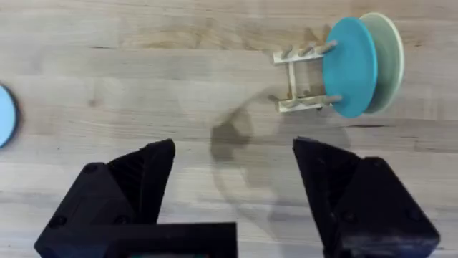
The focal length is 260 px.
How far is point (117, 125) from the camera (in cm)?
39.8
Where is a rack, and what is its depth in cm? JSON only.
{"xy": [304, 79], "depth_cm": 37.3}
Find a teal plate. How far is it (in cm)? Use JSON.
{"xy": [349, 66], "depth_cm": 30.0}
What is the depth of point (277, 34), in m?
0.376
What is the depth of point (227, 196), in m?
0.390
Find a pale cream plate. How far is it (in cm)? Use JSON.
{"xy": [387, 58], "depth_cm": 26.6}
